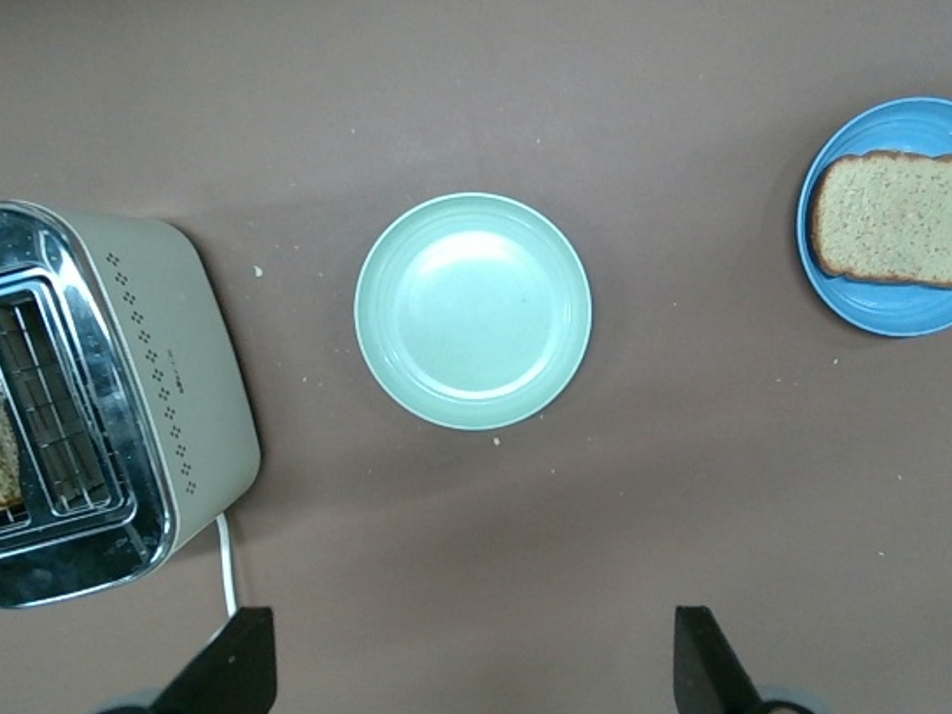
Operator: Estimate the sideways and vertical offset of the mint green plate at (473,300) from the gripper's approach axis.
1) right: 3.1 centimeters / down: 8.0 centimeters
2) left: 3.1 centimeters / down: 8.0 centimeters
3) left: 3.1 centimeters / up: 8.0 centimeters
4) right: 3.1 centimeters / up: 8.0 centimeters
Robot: 3
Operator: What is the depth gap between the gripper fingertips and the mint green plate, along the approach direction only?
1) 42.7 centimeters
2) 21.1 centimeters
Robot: 1
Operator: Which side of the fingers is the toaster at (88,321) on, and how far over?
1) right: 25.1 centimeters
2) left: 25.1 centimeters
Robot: 2
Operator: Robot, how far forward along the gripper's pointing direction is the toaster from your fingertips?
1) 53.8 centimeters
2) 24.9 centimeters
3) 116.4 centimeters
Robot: 2
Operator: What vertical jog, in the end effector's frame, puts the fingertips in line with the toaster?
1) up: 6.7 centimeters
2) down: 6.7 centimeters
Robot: 1
